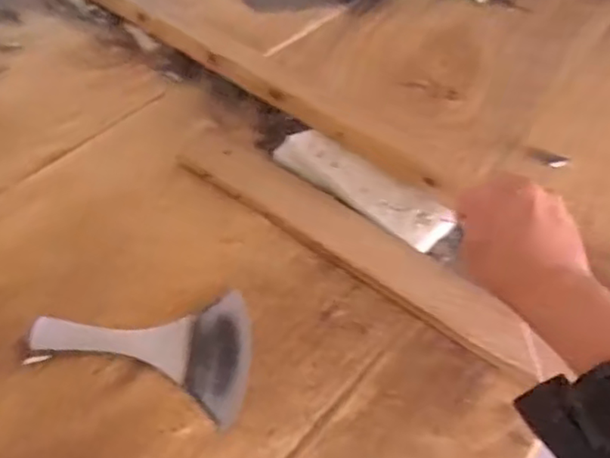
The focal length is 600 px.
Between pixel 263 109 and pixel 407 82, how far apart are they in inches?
5.35

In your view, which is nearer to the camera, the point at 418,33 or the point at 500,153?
the point at 500,153

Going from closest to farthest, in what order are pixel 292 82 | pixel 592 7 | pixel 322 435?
pixel 322 435 → pixel 292 82 → pixel 592 7

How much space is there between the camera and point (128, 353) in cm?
38.9

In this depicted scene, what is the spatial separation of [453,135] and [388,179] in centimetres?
7.2

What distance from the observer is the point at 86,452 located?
351mm

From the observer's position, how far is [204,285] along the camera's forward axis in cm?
43.8

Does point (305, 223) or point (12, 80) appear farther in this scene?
point (12, 80)

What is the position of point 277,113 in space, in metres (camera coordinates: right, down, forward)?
(-0.025, -0.105, 0.540)

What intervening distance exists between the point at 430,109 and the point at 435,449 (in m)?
0.286

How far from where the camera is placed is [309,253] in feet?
1.513

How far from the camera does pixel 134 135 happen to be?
539mm

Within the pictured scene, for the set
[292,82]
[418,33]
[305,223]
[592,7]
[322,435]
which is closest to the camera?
[322,435]

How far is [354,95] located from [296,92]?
0.174ft

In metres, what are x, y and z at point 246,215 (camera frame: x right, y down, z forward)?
(-0.047, -0.011, 0.477)

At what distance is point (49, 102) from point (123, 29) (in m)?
0.125

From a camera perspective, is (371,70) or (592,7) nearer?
(371,70)

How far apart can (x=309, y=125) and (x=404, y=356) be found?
0.708 ft

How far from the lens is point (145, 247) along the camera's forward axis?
0.449 metres

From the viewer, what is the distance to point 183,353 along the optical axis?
0.397 meters

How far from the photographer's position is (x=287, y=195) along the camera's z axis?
19.30 inches

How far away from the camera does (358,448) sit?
376 millimetres

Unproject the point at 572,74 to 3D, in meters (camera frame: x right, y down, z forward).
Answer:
(0.261, -0.151, 0.595)
